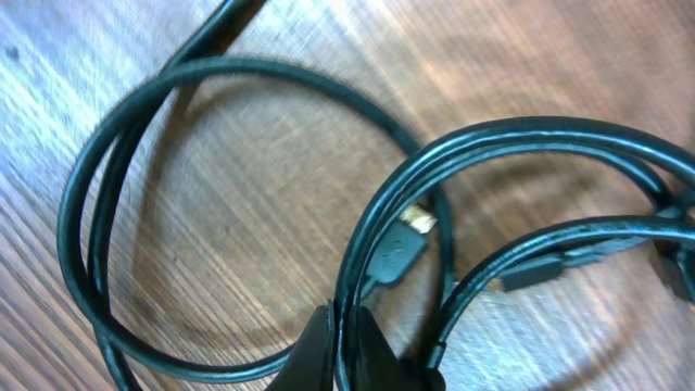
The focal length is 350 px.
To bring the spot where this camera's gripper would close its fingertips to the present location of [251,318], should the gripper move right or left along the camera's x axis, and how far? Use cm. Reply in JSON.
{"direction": "left", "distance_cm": 3.3}

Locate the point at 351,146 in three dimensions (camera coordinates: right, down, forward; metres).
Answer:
(0.002, -0.015, 0.113)

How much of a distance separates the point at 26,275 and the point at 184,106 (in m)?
0.09

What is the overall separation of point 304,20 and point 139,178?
75mm

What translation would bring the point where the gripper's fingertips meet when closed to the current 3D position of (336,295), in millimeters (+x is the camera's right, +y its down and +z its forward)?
(-2, -3, 15)

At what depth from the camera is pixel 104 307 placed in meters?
0.12

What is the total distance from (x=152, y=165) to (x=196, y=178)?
0.050 ft

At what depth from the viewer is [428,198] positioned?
113mm

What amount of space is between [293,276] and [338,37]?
7.9cm

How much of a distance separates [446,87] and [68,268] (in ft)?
0.43

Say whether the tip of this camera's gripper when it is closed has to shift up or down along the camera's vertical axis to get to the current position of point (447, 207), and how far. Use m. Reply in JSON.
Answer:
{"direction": "up", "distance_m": 0.030}

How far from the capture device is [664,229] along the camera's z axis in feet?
0.33

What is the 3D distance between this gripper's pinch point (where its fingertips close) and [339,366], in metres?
0.02

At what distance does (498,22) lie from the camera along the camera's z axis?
0.346 feet

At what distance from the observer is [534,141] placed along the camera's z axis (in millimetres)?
98

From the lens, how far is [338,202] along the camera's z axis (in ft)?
0.38

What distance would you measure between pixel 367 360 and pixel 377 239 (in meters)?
0.05

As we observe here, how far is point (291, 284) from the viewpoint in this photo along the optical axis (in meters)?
0.12

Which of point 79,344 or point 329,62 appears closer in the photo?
point 329,62

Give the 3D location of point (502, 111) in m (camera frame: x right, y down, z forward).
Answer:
(0.049, -0.026, 0.110)

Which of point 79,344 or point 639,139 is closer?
point 639,139

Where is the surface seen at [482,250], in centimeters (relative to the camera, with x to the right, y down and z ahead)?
(4.6, 1.9, 11.7)

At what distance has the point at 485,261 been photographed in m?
0.11

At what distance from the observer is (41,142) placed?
0.384 feet
